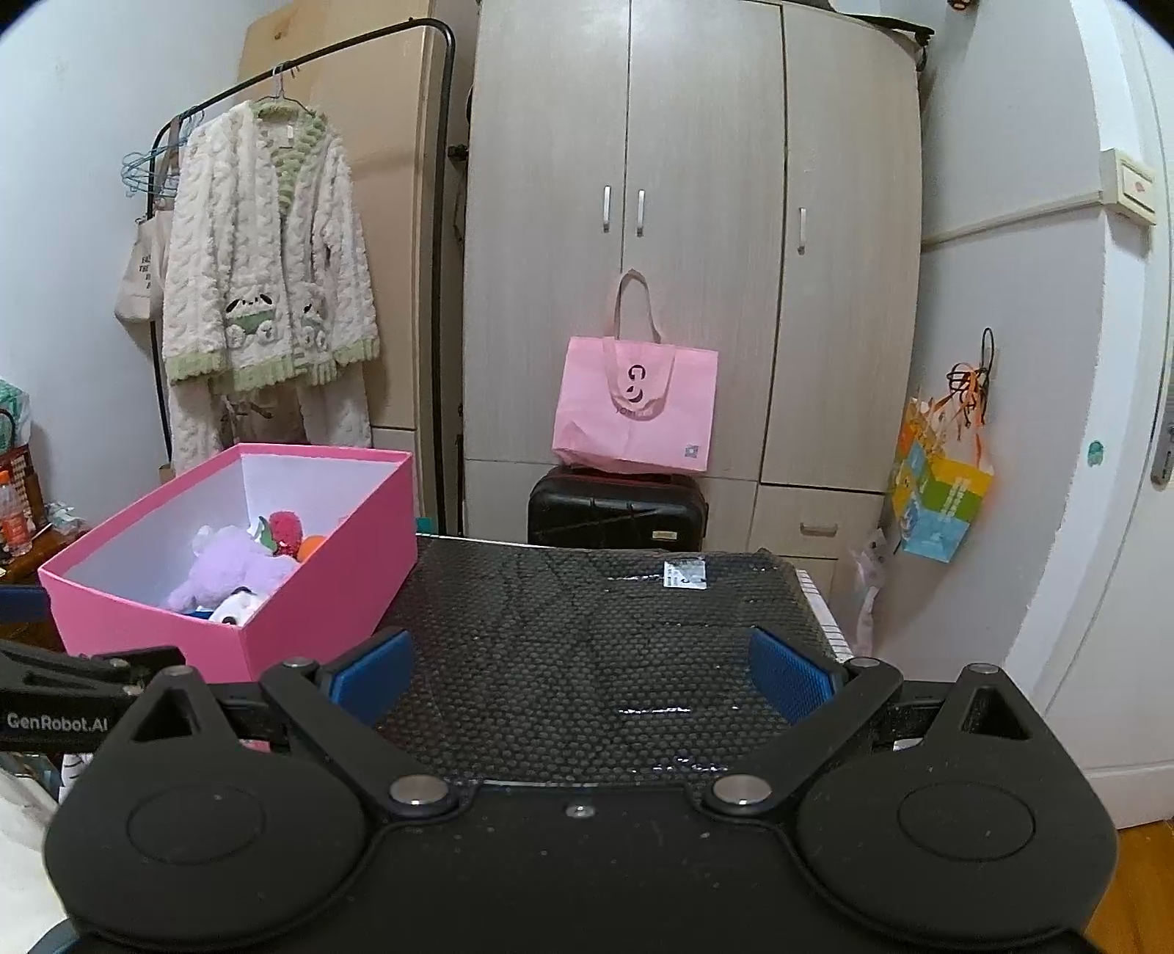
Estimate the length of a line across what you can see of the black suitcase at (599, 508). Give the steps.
Physical size ≈ 35.5 cm
Opposite edges: (528, 503), (707, 517)
Size in the image = √((707 − 528)² + (517 − 503)²) = 180 px
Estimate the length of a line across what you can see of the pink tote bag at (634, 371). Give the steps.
Physical size ≈ 31.4 cm
Opposite edges: (564, 364), (716, 381)
Size in the image = √((716 − 564)² + (381 − 364)²) = 153 px
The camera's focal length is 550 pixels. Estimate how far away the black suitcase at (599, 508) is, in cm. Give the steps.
Depth = focal length × physical size ÷ size in the image = 550 × 35.5 ÷ 180 = 108.5 cm
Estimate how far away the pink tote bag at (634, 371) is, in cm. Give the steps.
Depth = focal length × physical size ÷ size in the image = 550 × 31.4 ÷ 153 = 112.9 cm
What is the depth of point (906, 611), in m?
1.041
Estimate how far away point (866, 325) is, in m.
1.066
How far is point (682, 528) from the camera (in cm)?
105.0
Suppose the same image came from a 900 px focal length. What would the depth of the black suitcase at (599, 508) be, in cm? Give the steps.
Depth = focal length × physical size ÷ size in the image = 900 × 35.5 ÷ 180 = 177.5 cm
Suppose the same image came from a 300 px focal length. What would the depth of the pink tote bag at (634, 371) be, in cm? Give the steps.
Depth = focal length × physical size ÷ size in the image = 300 × 31.4 ÷ 153 = 61.6 cm
